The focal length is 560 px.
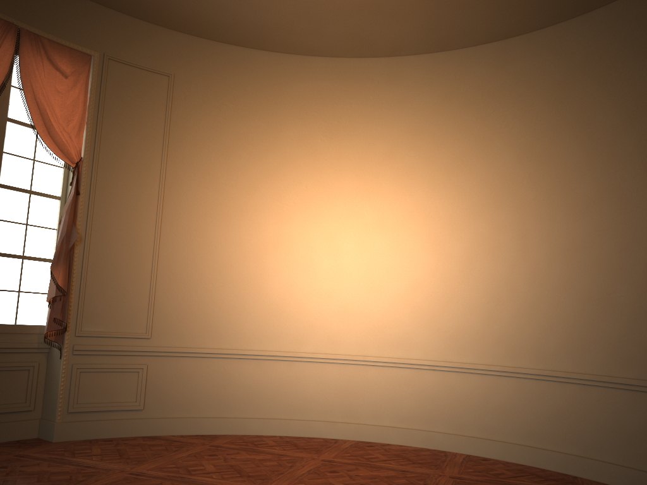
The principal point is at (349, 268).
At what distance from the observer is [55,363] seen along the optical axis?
208 inches

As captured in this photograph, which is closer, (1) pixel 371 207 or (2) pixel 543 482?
(2) pixel 543 482

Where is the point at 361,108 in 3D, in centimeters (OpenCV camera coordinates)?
(14, -181, 635)

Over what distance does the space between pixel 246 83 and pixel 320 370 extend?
3.30 meters

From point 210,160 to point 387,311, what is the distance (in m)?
2.53

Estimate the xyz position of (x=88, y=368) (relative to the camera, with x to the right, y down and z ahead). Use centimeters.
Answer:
(-250, 96, 535)

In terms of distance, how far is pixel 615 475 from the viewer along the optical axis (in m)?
4.62

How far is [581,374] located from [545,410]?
510mm

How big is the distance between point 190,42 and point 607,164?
4452 millimetres

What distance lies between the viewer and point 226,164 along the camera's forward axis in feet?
20.2

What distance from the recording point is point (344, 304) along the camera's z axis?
6.13 meters

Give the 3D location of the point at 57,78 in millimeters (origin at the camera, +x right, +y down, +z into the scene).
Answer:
(-2768, -1802, 5320)

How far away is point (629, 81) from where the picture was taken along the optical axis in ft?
16.1

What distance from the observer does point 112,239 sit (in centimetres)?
556

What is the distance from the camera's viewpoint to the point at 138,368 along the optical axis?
5609 mm

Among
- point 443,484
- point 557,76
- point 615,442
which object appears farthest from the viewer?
point 557,76

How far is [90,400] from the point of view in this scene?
17.6 ft

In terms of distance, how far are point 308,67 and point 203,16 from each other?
1.27 metres

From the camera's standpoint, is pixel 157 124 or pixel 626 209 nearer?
pixel 626 209

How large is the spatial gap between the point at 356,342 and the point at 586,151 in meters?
2.97

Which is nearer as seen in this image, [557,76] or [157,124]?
[557,76]

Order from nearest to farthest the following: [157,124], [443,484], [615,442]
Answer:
[443,484]
[615,442]
[157,124]

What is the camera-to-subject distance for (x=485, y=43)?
5.96 m
